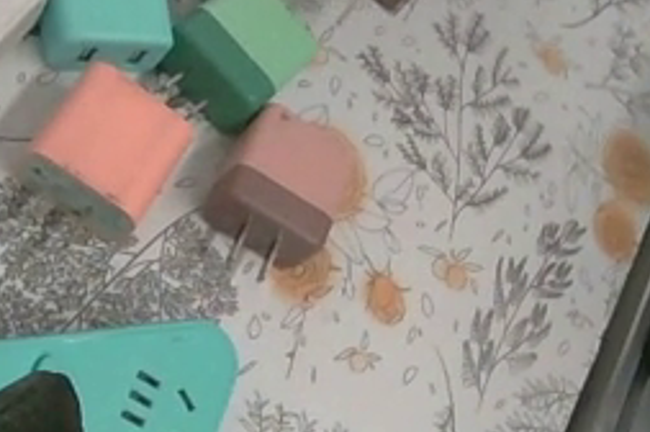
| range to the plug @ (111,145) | 32 centimeters |
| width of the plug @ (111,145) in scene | 4 centimeters |
